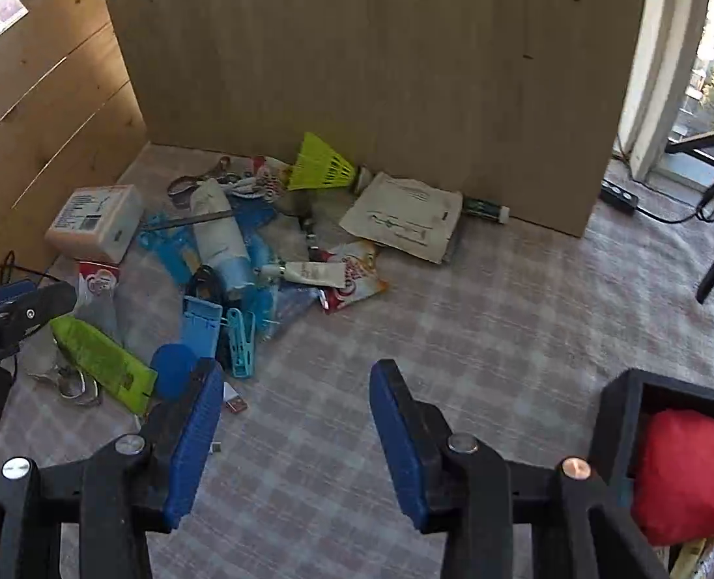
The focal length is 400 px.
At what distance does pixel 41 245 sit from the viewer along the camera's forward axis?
382mm

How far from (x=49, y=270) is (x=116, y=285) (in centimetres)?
15.0

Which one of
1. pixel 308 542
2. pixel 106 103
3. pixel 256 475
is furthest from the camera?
pixel 106 103

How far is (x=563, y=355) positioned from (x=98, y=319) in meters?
0.414

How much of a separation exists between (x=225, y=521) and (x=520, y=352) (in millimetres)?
253

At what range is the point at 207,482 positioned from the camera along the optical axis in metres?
0.265

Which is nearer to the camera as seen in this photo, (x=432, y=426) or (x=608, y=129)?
(x=432, y=426)

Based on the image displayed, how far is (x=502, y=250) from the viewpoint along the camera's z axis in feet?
1.098

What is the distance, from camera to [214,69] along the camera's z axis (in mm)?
359

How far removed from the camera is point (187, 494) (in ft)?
0.234

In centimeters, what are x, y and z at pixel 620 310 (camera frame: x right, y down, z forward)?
(22.8, 2.2, 29.1)

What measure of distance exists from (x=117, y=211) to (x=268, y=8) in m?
0.258

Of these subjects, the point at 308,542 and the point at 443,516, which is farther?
the point at 308,542

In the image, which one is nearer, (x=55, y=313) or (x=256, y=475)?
(x=55, y=313)

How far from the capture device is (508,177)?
0.321 metres

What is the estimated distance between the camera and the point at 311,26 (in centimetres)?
28.8

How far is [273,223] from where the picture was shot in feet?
1.246

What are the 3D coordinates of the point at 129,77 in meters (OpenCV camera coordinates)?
(-0.293, -0.282, 0.415)

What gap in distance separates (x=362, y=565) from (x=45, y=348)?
38.0 cm

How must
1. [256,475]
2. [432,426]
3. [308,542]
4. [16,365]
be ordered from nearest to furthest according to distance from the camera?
1. [432,426]
2. [308,542]
3. [256,475]
4. [16,365]

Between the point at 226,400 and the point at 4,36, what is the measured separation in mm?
504

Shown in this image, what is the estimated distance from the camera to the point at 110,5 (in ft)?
1.081

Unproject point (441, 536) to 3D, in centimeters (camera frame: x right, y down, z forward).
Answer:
(6.3, 16.7, 23.2)
